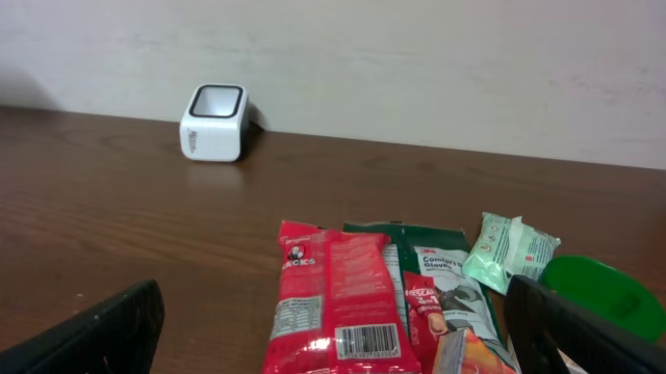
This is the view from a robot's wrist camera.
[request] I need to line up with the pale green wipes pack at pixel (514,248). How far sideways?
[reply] right: 184 millimetres
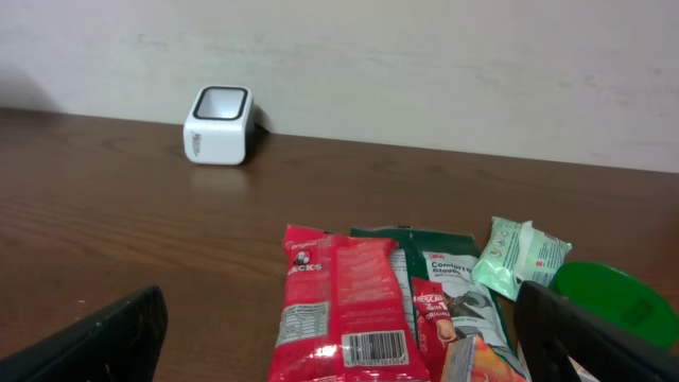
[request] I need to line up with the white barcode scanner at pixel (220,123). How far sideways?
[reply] left: 168 millimetres
